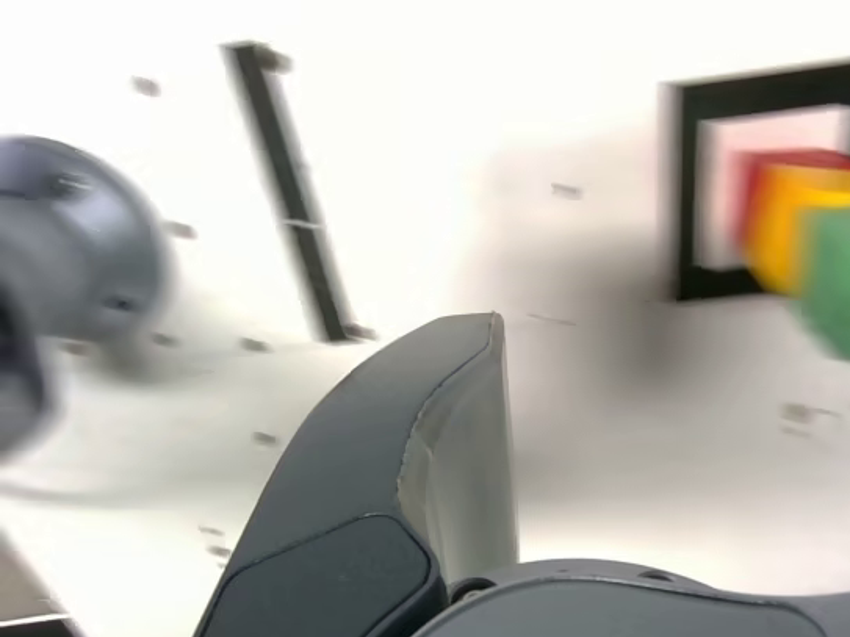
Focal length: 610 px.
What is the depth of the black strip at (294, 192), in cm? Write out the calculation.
Physical span ~ 14.7 cm
Endpoints: (244, 42), (343, 339)
Span in the image = sqrt((343 - 244)**2 + (339 - 42)**2) = 313 px
Depth = focal length * physical span / span in the image = 610 * 14.7 / 313 = 28.6 cm
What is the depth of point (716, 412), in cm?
35.1
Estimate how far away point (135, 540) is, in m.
0.435
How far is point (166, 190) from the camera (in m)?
0.297
